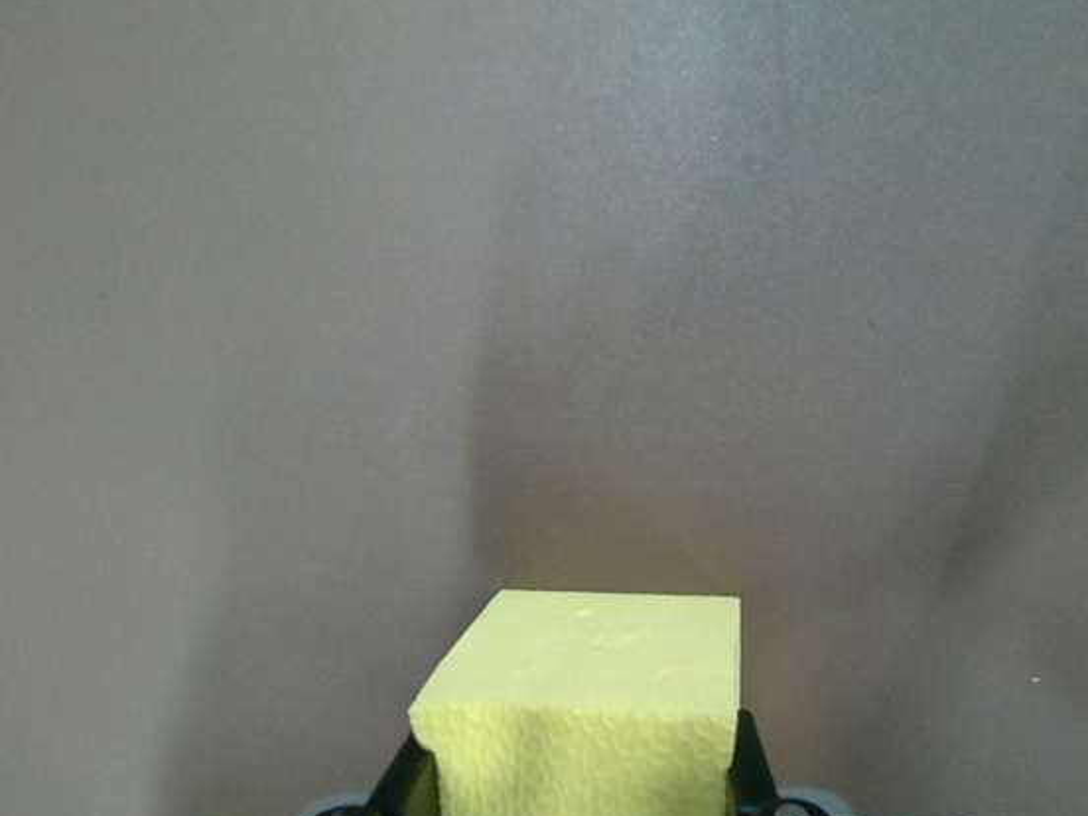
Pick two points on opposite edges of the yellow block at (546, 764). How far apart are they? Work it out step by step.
Real size ≈ 5.2 cm
Edge pixels: (438, 764), (728, 764)
Apparent size = 728 - 438 = 290 px
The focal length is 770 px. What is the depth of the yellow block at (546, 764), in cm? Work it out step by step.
Depth = focal length · real size / apparent size = 770 · 5.2 / 290 = 13.8 cm
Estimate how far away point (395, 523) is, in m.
0.194
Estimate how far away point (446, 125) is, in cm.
17.5
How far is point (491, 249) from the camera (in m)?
0.179
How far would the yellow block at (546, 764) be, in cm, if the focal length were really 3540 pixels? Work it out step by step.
Depth = focal length · real size / apparent size = 3540 · 5.2 / 290 = 63.5 cm
